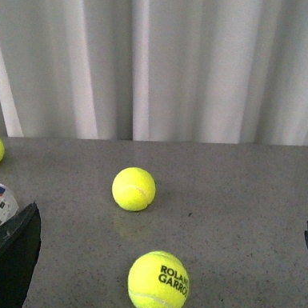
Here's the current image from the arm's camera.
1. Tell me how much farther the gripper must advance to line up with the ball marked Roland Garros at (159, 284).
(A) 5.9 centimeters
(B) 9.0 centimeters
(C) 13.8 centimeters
C
